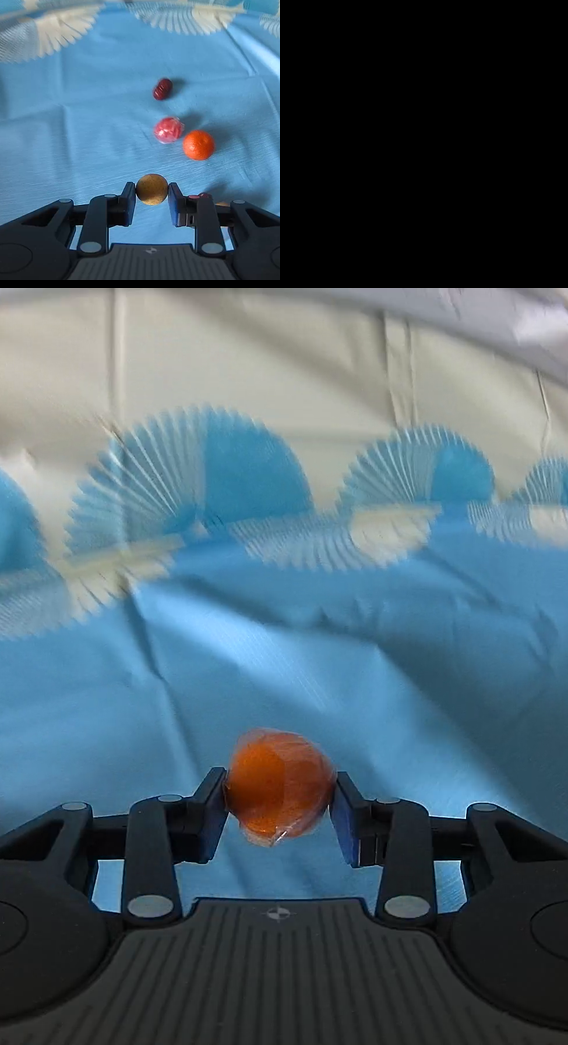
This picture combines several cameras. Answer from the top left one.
Which is nearer in depth, the dark red date @ 163,88 or pixel 27,212?
[A] pixel 27,212
[B] the dark red date @ 163,88
=> [A]
What's the z-distance of the wrapped pink-red fruit @ 169,130 from the camera?
[A] 40.9 cm
[B] 23.6 cm
[C] 13.6 cm
=> [B]
Camera distance of the blue tablecloth @ 47,124?
[A] 7.4 cm
[B] 13.6 cm
[C] 46.0 cm
[D] 25.0 cm
=> [D]
In terms of depth, which comes first from the camera: pixel 231,182 or pixel 212,15?
[A] pixel 231,182
[B] pixel 212,15
=> [A]
Report the point-to-point distance between the wrapped pink-red fruit @ 169,130 and the dark red date @ 163,88.
[A] 6.3 cm
[B] 12.9 cm
=> [A]
